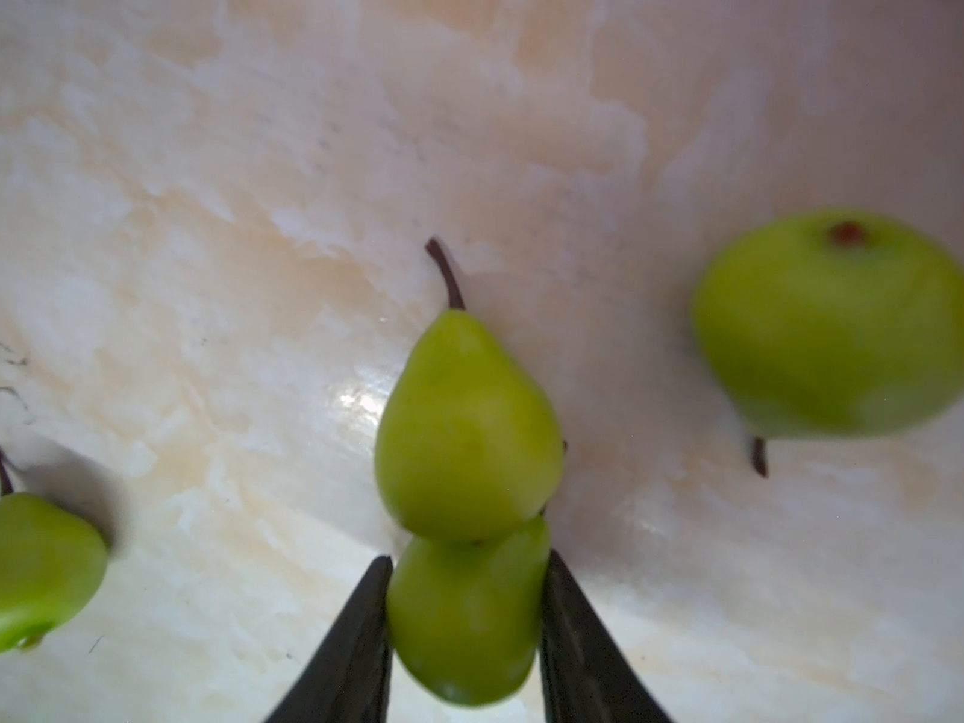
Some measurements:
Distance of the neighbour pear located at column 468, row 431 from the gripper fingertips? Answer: 2.0 inches
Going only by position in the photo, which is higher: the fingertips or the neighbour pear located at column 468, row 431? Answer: the neighbour pear located at column 468, row 431
